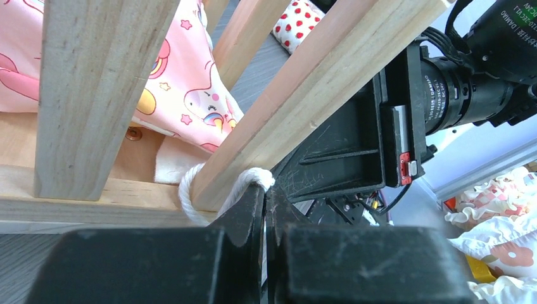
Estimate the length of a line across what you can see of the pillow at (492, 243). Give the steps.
Physical span ≈ 10.9 cm
Endpoints: (492, 217), (492, 270)
Span in the image = 270 - 217 = 53 px
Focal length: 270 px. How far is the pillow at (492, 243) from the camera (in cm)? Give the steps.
Distance from the camera = focal length × physical span / span in the image = 270 × 10.9 / 53 = 55.5 cm
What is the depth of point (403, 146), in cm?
16.6
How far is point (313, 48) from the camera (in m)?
0.094
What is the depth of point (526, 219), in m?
0.540
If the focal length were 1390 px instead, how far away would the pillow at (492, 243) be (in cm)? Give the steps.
Distance from the camera = focal length × physical span / span in the image = 1390 × 10.9 / 53 = 285.9 cm
